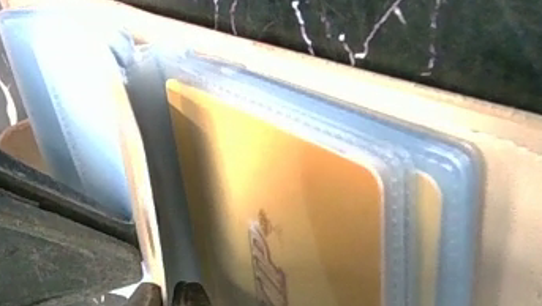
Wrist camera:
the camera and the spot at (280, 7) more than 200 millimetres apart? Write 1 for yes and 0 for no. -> 0
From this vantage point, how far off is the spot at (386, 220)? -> 95 millimetres from the camera.
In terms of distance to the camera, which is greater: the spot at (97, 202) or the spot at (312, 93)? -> It's the spot at (97, 202).
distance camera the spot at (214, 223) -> Close to 135 millimetres.
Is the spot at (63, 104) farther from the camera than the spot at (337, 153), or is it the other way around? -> That would be the spot at (63, 104).
